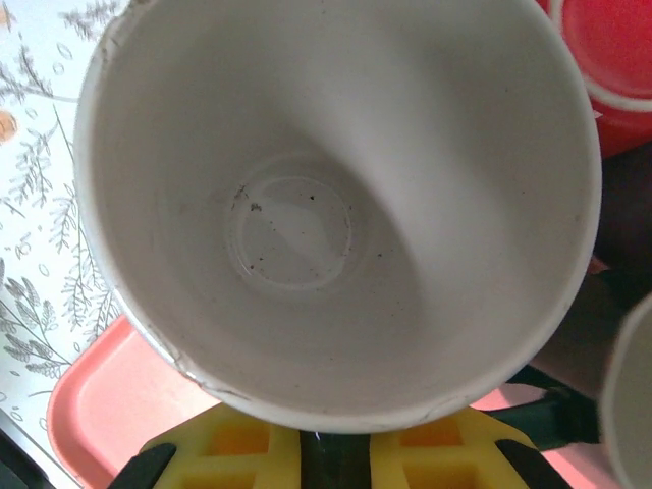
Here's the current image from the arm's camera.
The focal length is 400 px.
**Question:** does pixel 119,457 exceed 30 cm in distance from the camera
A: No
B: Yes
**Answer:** A

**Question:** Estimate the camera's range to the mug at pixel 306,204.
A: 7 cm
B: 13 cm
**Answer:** B

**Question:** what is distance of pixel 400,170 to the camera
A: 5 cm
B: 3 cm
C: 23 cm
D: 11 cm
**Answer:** D

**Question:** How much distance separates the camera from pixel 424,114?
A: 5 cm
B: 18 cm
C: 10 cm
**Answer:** C

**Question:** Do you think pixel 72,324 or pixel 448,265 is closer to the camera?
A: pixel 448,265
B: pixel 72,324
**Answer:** A

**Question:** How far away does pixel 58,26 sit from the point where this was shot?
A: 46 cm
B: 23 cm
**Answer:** B

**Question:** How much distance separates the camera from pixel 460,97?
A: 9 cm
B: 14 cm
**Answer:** A

